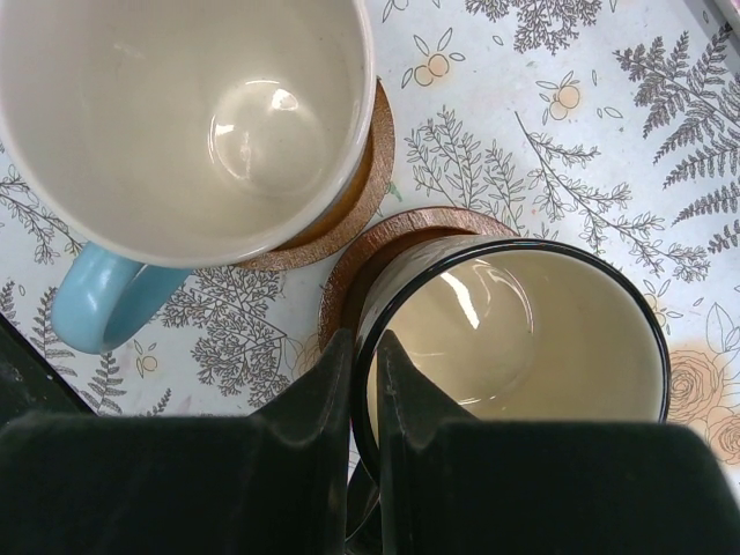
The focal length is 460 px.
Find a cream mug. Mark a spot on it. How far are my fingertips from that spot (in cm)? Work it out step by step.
Where the fingertips would meet: pixel (366, 341), depth: about 14.9 cm
Cream mug: pixel (189, 132), depth: about 17.4 cm
Ahead = object depth - fingertip depth = 17.4 - 14.9 = 2.5 cm
Right of the fingertips: about -6.8 cm
Down from the fingertips: about -7.7 cm
Distance = sqrt(ahead^2 + right^2 + down^2) = sqrt(2.5^2 + (-6.8)^2 + (-7.7)^2) = 10.6 cm
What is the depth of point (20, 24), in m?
0.095
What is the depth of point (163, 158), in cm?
14.6
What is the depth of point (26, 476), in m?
0.031
